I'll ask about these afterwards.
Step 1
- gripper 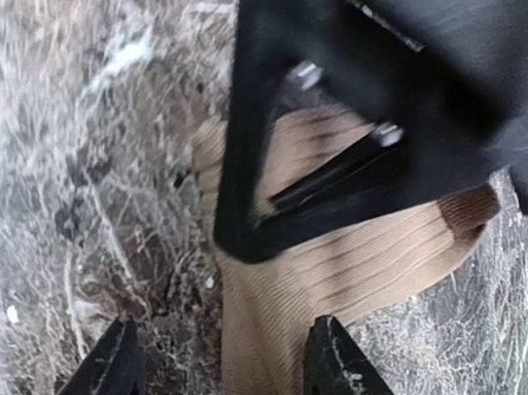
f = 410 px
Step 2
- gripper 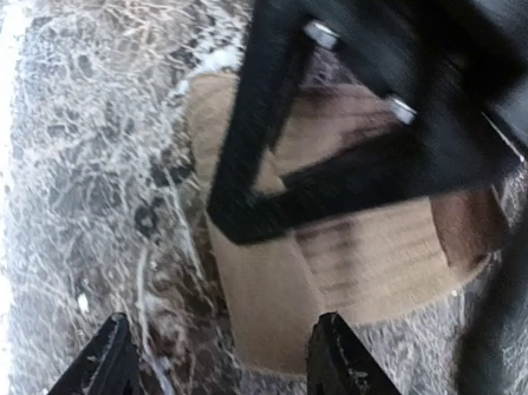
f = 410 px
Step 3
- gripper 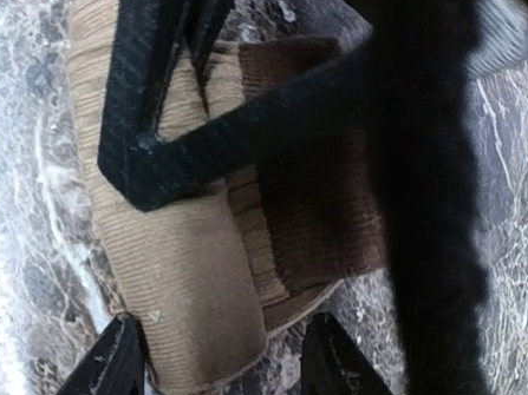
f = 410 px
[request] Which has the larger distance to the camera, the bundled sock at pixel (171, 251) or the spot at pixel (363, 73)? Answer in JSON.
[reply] {"answer": "bundled sock at pixel (171, 251)"}
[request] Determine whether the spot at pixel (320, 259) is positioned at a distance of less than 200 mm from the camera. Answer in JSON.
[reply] {"answer": true}
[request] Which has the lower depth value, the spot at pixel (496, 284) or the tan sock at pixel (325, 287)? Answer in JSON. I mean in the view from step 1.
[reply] {"answer": "tan sock at pixel (325, 287)"}
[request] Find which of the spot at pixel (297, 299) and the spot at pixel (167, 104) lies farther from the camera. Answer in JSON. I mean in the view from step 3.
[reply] {"answer": "spot at pixel (297, 299)"}
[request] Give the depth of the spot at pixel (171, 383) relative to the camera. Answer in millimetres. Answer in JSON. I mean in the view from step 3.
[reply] {"answer_mm": 93}
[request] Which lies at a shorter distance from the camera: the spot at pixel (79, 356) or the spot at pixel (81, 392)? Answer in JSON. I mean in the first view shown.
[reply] {"answer": "spot at pixel (81, 392)"}
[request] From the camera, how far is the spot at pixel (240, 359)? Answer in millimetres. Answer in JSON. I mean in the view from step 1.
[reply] {"answer_mm": 123}
